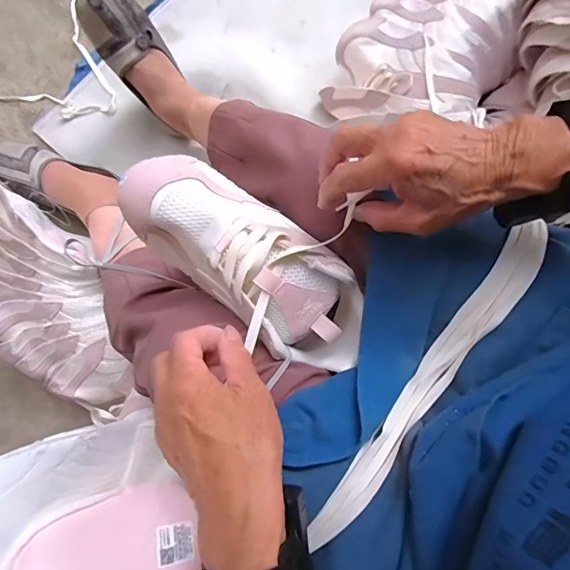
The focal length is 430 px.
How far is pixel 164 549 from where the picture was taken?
0.994 feet

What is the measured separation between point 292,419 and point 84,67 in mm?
725

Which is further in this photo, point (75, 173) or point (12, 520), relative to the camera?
point (75, 173)

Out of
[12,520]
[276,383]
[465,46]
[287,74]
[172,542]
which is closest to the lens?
[12,520]

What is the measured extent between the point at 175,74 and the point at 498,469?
0.625m

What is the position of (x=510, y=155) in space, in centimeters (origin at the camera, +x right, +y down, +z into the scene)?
(14.1, -8.1, 27.2)

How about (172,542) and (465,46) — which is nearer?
(172,542)

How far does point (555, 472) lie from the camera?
24.3 centimetres

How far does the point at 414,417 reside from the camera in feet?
1.157

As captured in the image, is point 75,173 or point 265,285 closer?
point 265,285

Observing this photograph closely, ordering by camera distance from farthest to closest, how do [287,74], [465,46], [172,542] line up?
1. [287,74]
2. [465,46]
3. [172,542]

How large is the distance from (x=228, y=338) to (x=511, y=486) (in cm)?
19.8

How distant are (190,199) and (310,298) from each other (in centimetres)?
12.5

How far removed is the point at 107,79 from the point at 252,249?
57.5 cm

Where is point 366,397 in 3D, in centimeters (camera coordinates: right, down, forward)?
(6.8, 9.4, 36.0)

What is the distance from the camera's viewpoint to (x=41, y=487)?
0.286m

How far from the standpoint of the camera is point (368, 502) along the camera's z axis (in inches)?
13.02

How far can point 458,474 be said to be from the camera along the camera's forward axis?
0.306 meters

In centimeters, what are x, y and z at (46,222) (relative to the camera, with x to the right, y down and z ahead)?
(-35.4, -9.2, 64.2)

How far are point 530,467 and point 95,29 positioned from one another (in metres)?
0.674

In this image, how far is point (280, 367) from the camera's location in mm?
365

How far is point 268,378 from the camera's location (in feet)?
1.162

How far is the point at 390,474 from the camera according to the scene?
13.43 inches
